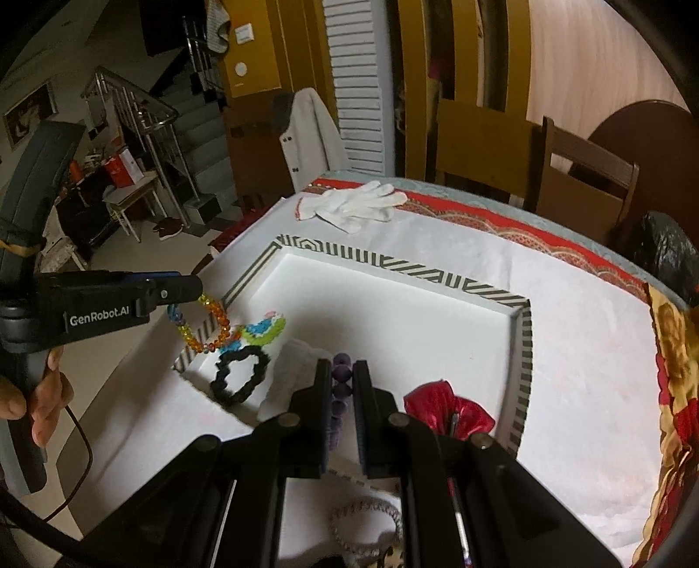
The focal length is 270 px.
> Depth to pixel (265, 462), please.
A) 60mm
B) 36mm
A) 60mm
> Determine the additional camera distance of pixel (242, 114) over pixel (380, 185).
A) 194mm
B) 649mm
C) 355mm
C) 355mm
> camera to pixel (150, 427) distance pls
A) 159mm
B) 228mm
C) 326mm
B) 228mm
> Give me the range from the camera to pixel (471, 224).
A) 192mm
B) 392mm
B) 392mm
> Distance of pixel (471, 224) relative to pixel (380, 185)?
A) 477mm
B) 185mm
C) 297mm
B) 185mm
